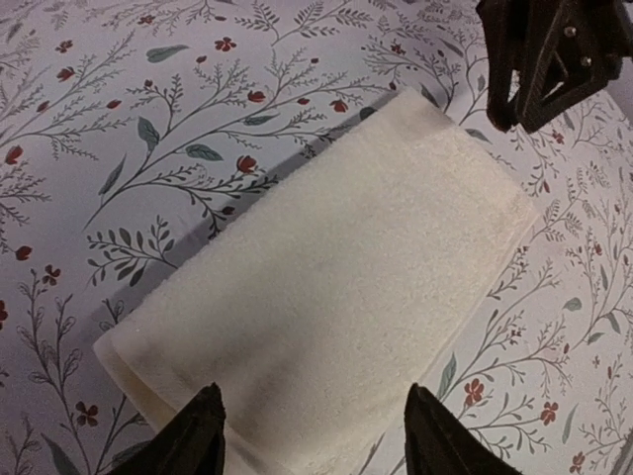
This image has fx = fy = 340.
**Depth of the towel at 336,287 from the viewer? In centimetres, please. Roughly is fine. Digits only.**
16

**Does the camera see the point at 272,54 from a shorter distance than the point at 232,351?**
Nope

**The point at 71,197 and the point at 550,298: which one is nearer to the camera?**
point at 71,197

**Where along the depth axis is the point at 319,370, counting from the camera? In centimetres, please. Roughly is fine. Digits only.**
15

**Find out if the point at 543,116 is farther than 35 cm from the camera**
Nope

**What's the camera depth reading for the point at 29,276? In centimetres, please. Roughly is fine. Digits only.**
14

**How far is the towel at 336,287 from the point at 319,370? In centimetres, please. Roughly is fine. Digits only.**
4

